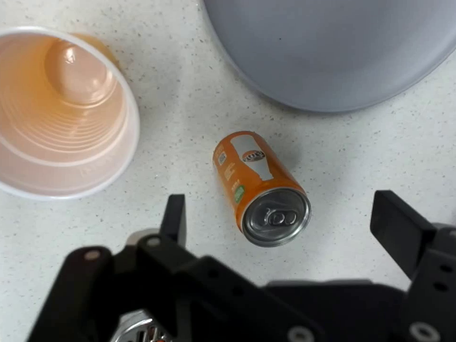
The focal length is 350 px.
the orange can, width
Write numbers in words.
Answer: Five centimetres.
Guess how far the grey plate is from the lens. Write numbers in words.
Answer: Thirty-one centimetres.
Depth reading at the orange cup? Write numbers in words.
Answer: Twenty-four centimetres.
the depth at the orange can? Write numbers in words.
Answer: Twenty-five centimetres.
